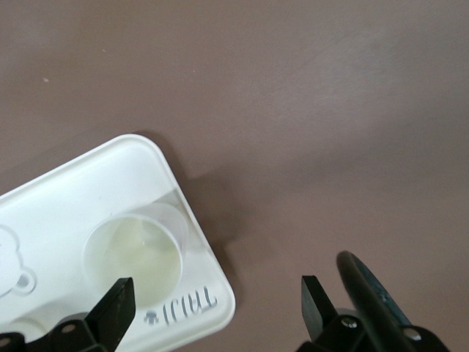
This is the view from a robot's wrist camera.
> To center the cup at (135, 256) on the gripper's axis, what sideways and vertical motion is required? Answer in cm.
9.3 cm left, 3.8 cm down.
